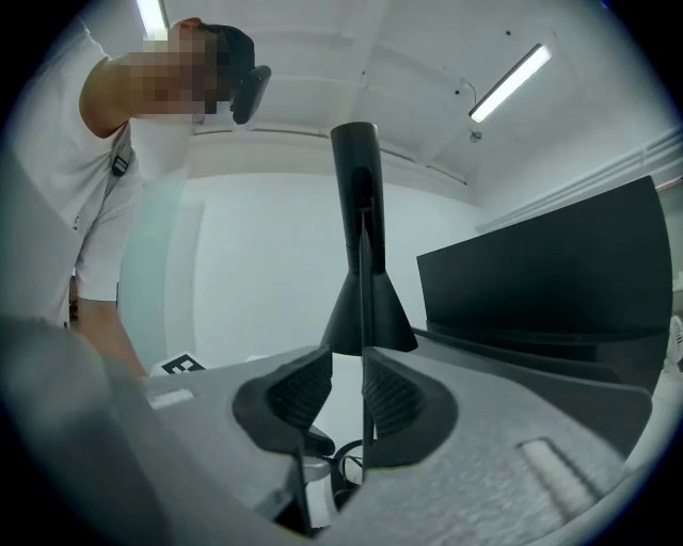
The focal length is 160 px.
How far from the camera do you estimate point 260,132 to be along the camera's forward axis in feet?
6.070

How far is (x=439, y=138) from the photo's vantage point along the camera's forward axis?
1861mm

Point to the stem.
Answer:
(369,428)

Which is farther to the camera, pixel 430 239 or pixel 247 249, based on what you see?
pixel 430 239

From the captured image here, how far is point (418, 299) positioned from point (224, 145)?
3.585 meters

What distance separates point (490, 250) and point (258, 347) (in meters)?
1.803

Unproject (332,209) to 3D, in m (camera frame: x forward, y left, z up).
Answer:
(1.745, 0.131, 0.683)

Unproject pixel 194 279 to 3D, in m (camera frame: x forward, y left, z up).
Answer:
(1.326, 1.553, -0.101)

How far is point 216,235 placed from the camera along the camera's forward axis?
4.709 feet

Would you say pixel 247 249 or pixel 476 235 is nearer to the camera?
pixel 247 249

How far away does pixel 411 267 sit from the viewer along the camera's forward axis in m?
1.870

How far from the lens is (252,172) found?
184.8 centimetres

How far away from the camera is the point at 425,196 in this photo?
82.38 inches

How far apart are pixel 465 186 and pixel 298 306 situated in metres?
3.804

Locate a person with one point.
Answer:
[106, 213]

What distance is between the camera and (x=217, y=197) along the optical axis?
1.483 m

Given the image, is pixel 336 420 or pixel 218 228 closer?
pixel 336 420

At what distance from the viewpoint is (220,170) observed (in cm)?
174.7

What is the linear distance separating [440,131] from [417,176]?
817 mm
